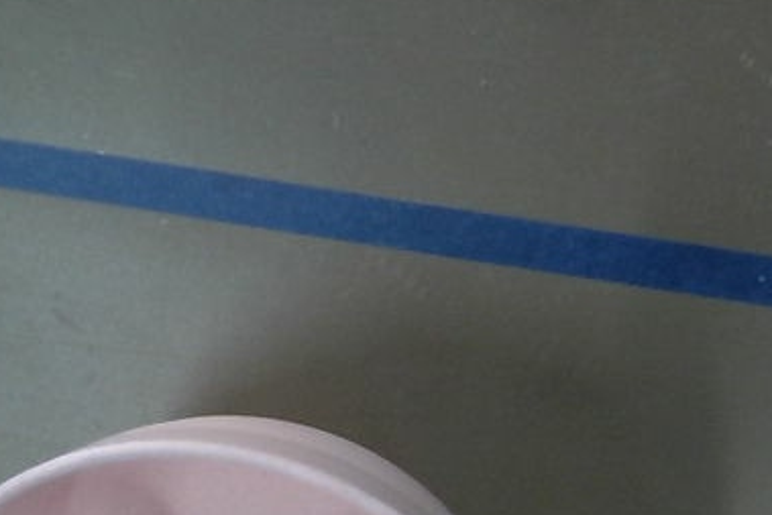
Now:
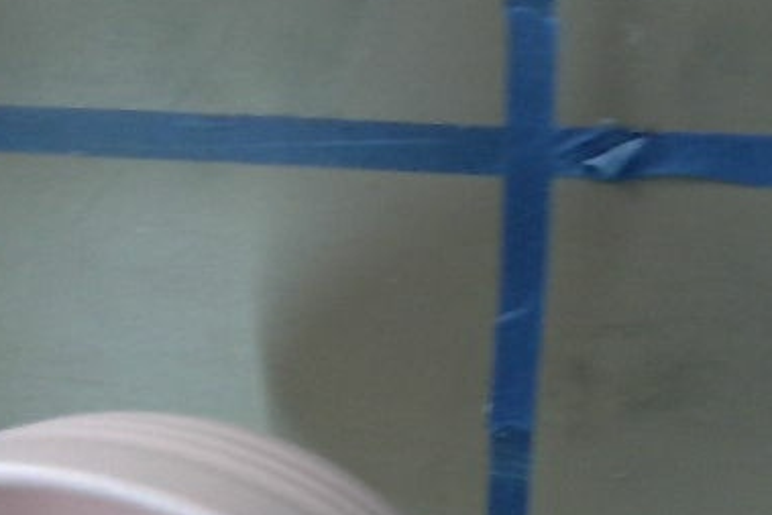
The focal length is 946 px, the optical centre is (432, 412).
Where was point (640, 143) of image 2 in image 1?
out of view
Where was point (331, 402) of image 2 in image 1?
out of view
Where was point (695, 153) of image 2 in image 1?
out of view
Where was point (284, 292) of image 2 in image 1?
out of view
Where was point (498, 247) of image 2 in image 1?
out of view
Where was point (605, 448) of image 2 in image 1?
out of view
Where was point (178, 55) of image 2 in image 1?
out of view
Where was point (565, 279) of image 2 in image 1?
out of view
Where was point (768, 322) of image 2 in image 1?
out of view
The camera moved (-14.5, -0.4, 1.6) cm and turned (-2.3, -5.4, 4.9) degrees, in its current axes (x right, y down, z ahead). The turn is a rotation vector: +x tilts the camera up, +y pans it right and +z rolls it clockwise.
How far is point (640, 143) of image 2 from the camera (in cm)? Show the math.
Match in image 1: out of view, so can't triangulate
Estimated depth ≈ 18.5 cm
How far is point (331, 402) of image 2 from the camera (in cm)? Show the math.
Match in image 1: out of view, so can't triangulate
Estimated depth ≈ 21.7 cm
